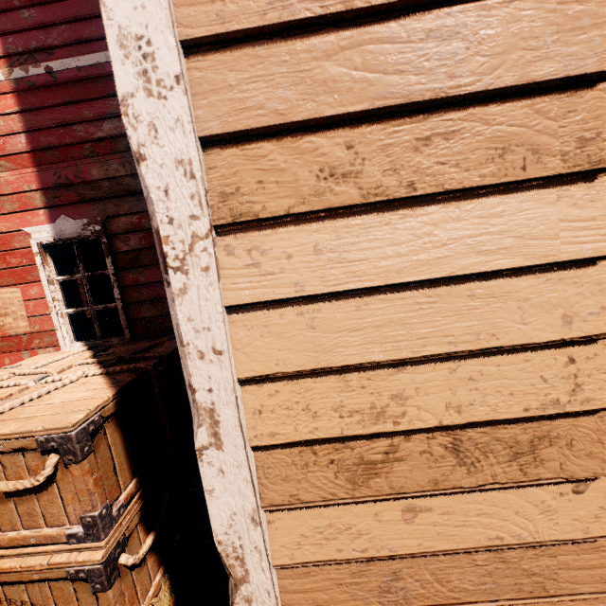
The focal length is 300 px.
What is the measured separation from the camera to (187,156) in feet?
2.44

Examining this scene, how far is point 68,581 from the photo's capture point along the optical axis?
2016 mm

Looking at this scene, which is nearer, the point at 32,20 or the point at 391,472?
the point at 391,472

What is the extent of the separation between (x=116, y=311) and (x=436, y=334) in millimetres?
15083

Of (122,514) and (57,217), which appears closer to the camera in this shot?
(122,514)

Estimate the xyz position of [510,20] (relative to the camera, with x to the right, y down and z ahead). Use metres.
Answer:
(0.48, -0.66, 0.70)

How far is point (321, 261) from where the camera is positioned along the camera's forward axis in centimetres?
80

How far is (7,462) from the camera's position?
195 cm

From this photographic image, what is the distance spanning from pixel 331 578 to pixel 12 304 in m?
4.86

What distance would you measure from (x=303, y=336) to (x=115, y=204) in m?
3.82

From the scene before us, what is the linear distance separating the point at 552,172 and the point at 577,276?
281mm

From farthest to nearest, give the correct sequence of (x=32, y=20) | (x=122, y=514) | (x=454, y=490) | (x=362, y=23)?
(x=32, y=20) → (x=122, y=514) → (x=454, y=490) → (x=362, y=23)

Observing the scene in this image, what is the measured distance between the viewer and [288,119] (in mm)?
740

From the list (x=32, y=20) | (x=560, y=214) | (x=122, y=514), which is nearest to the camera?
(x=560, y=214)

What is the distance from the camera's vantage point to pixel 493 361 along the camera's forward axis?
0.85 meters

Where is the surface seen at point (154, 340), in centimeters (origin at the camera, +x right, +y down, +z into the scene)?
(-185, 47, 379)

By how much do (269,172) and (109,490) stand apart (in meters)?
2.48

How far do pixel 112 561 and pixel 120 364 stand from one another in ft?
5.10

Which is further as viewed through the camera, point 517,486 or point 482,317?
point 517,486

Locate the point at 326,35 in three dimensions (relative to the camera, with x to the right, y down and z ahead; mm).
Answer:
(55, -638, 723)

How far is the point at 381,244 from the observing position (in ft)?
2.61

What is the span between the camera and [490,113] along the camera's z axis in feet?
2.43

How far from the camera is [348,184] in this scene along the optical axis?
0.77 meters
